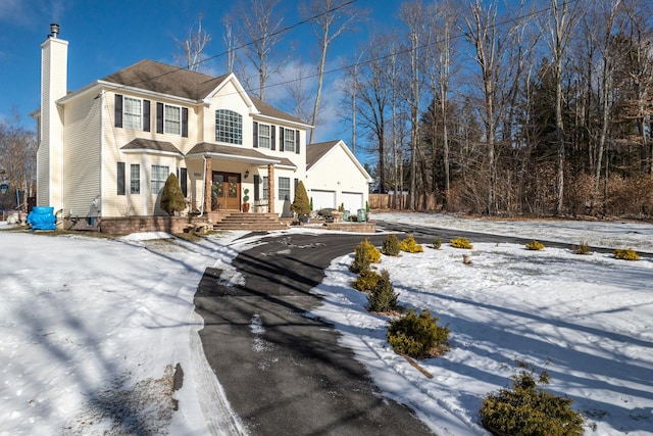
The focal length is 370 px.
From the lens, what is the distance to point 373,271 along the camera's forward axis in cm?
924

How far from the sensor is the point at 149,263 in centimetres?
908

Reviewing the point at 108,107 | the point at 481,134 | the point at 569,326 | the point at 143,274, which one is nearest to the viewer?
the point at 569,326

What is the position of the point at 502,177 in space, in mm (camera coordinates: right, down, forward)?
(12779, -2963, 27094)

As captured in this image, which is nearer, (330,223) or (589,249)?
(589,249)

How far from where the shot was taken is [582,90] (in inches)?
1192

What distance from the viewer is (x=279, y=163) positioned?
20.0 m

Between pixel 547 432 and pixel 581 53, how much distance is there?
34.6 meters

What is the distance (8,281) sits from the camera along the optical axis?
671cm

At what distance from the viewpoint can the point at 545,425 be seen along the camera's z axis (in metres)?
2.97

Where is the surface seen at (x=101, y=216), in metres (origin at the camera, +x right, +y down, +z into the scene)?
(-9.08, -0.04, 15.06)

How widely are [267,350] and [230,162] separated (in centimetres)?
1528

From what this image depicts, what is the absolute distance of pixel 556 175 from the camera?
25156 millimetres

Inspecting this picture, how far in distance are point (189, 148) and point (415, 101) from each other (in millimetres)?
26095

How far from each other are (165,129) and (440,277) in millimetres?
14088

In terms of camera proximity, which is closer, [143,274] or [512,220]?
[143,274]

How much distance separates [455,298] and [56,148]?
61.1ft

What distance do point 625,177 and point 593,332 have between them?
29.0m

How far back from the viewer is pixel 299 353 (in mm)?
4598

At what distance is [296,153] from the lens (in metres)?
22.1

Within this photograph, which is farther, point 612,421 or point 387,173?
point 387,173

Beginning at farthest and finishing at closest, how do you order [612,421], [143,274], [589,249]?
1. [589,249]
2. [143,274]
3. [612,421]

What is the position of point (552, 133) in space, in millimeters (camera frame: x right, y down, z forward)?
(18908, -7085, 31219)
